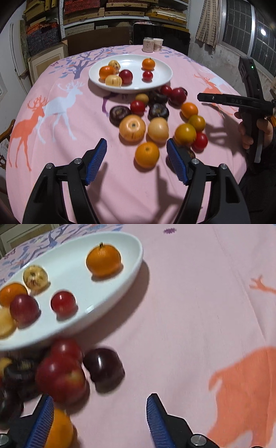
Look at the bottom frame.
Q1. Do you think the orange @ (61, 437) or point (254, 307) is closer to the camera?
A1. The orange @ (61, 437)

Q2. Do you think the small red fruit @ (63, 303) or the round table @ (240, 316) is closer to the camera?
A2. The round table

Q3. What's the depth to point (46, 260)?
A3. ~36 centimetres

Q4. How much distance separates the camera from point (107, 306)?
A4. ~20 centimetres

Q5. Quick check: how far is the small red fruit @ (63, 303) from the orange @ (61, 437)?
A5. ~15 centimetres

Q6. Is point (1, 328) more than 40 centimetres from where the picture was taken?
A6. No

